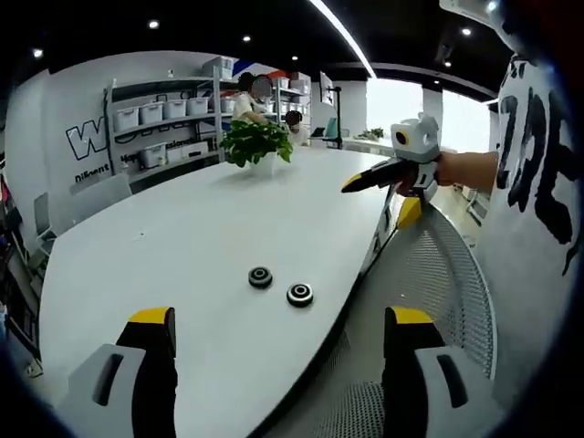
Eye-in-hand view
[INFO] camera depth of the spot at pixel (x=300, y=78): 390 centimetres
[INFO] viewer distance to the spot at pixel (x=238, y=334): 25 centimetres
[INFO] estimated depth of the spot at pixel (x=324, y=159): 136 centimetres
[INFO] the spot at pixel (x=404, y=294) to the spot at pixel (x=300, y=78) straight line: 525 centimetres
[INFO] the spot at pixel (x=283, y=370) z distance from camera: 20 centimetres
[INFO] range to the spot at pixel (x=329, y=211): 60 centimetres
[INFO] the spot at pixel (x=291, y=370) camera distance: 20 centimetres
